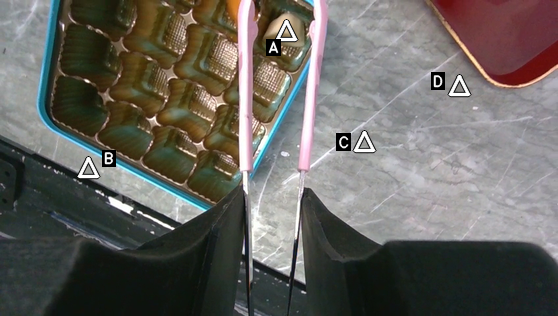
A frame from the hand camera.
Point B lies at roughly 0.317 metres from the camera.
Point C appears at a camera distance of 0.266 metres.
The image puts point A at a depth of 0.212 metres.
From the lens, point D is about 0.238 metres away.
